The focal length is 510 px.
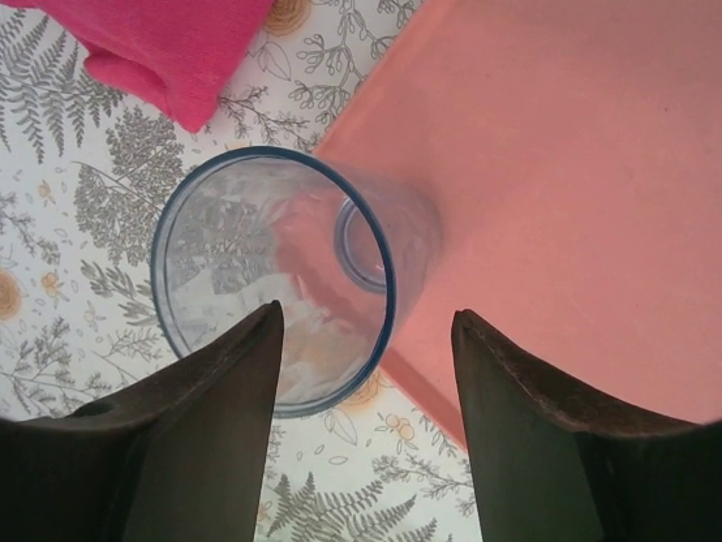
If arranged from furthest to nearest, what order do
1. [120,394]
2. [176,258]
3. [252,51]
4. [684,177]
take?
[252,51] > [684,177] > [176,258] > [120,394]

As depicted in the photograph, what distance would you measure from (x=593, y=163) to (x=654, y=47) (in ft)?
0.19

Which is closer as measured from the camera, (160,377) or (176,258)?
(160,377)

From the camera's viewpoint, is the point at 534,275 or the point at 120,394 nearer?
the point at 120,394

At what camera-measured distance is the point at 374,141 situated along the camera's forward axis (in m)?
0.28

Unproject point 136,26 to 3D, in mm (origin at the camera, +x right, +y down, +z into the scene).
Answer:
(-120, -130, 269)

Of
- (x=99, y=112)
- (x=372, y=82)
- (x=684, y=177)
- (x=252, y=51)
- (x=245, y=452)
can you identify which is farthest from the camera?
(x=99, y=112)

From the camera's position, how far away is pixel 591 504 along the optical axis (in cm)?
5.9

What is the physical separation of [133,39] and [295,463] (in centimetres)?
26.8

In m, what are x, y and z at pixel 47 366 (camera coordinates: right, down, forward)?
(-0.234, 0.072, 0.389)

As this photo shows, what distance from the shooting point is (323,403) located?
0.16 m

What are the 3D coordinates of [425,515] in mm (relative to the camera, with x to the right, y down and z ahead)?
(39, 146, 309)

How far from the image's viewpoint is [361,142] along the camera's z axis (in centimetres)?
28.1

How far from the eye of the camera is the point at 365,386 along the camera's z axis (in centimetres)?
30.8

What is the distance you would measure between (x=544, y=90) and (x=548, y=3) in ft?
0.14

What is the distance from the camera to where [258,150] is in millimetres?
149

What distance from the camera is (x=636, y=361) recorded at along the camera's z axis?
0.26 metres

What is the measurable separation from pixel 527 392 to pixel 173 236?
0.12m

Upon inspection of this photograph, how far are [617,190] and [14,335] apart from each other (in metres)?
0.42

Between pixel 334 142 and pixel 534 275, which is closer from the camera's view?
pixel 534 275

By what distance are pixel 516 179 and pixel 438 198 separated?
41mm

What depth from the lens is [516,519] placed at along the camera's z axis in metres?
0.09

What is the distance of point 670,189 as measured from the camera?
237 millimetres
